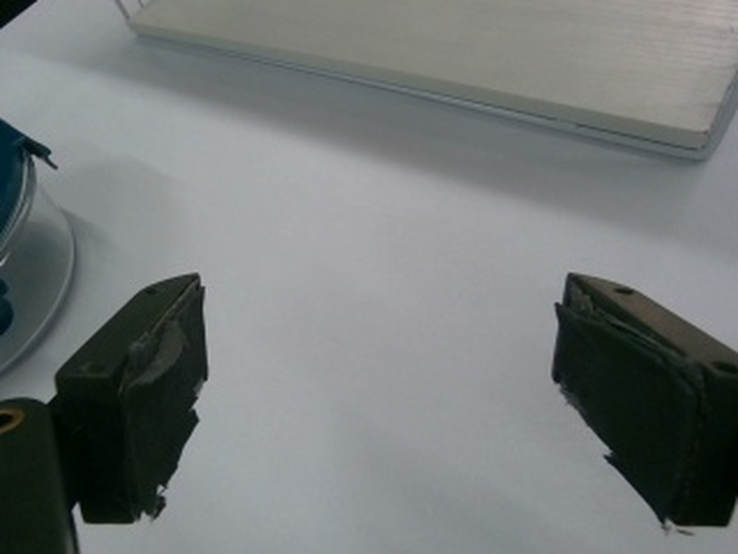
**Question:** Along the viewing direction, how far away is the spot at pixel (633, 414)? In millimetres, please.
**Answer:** Close to 80 millimetres.

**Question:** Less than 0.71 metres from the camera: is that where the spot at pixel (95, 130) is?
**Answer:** yes

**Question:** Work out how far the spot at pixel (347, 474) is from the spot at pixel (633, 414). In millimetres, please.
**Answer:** They're about 124 millimetres apart.

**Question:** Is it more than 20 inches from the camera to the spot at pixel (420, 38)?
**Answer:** no

